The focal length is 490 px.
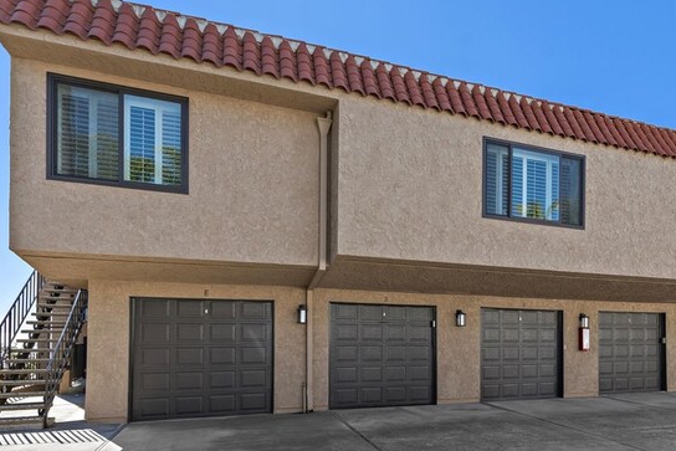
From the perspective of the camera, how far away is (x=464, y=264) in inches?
347

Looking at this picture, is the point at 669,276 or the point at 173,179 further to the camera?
the point at 669,276

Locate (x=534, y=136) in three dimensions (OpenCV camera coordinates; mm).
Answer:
(3810, -1734, 9488)

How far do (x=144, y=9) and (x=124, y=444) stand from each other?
6350 mm

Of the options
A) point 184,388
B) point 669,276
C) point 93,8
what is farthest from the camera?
point 669,276

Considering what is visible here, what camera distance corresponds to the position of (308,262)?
8141 millimetres

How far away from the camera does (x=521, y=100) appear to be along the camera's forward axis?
964 cm

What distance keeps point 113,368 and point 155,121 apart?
412 centimetres

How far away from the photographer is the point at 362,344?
9.69 metres

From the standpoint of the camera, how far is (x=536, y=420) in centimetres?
870

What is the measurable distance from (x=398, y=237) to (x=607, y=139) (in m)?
5.27

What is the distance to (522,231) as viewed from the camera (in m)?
9.33

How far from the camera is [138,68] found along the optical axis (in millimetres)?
6902

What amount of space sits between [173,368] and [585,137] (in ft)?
29.7

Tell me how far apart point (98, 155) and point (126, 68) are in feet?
4.31

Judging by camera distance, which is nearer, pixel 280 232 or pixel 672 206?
pixel 280 232

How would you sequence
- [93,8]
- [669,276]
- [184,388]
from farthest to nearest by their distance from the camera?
[669,276]
[184,388]
[93,8]

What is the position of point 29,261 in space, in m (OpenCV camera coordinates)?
(-4.60, 0.54, 7.20)

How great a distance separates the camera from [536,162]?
9.60 meters

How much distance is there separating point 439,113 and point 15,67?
652 cm

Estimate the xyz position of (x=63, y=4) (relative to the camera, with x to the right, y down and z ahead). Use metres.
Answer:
(-3.81, -3.07, 6.68)

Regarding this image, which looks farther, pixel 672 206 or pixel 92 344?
pixel 672 206

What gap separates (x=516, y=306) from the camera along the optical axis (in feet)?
36.1
